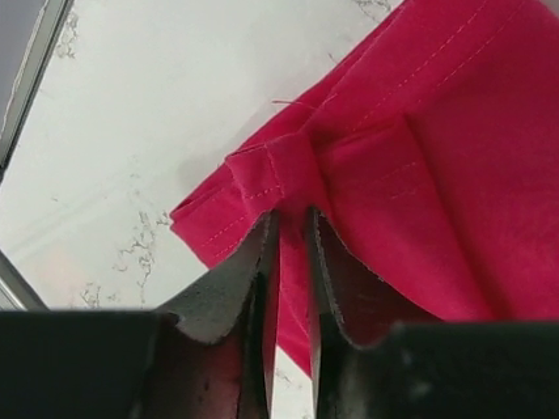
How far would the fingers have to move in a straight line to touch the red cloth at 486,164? About 5.6 centimetres straight-line.
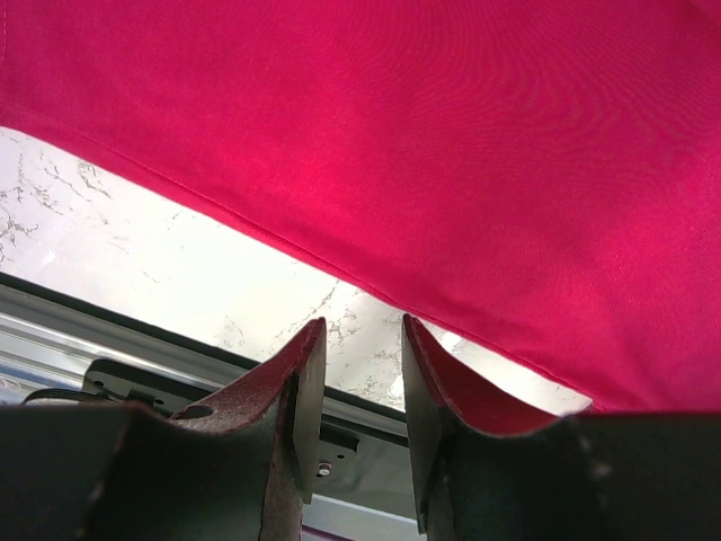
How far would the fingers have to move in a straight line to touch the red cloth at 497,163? About 9.3 centimetres straight-line.
